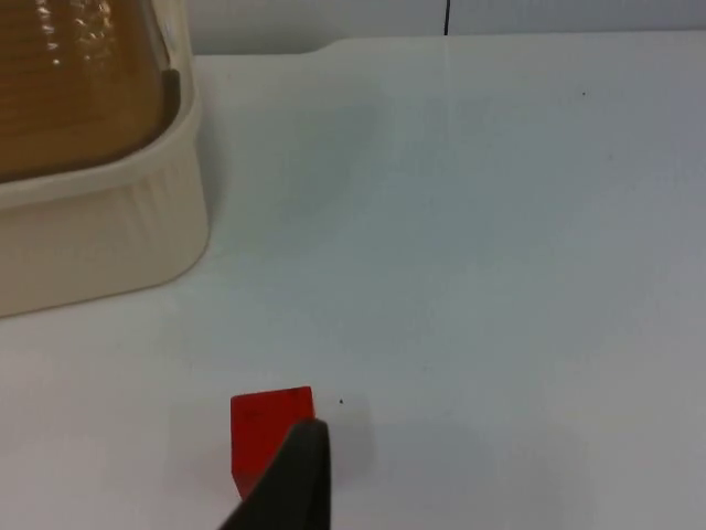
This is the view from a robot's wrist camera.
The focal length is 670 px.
Q: What's the depth to point x=681, y=247?
A: Approximately 542 millimetres.
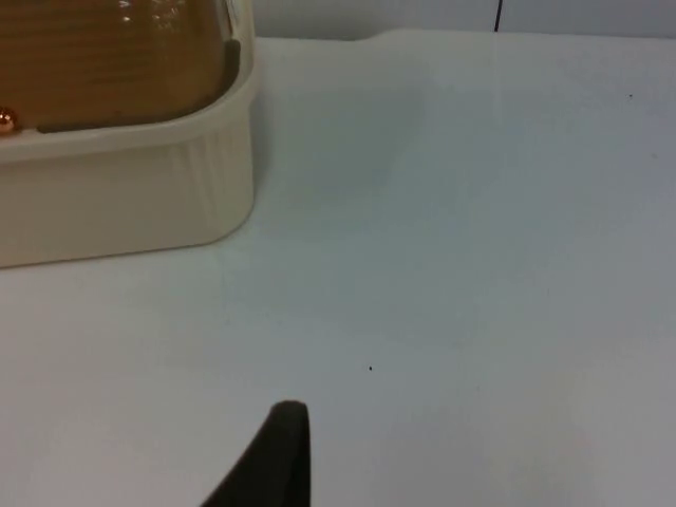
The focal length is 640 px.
Q: What's the depth to point x=96, y=340?
A: Approximately 469 millimetres.
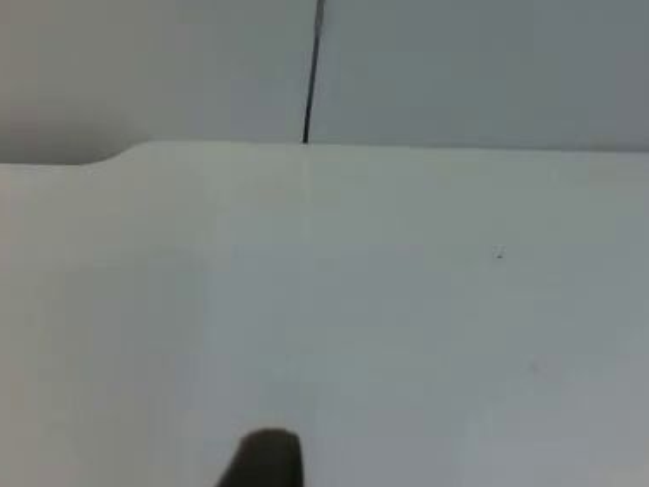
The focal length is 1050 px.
Q: What's the depth to point x=61, y=117?
A: Approximately 751 millimetres.
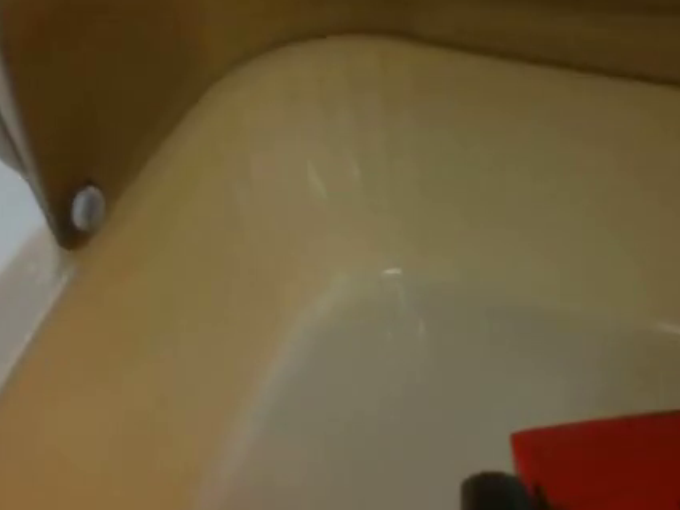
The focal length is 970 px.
Q: What's the depth to point x=47, y=416?
A: Approximately 282 millimetres.
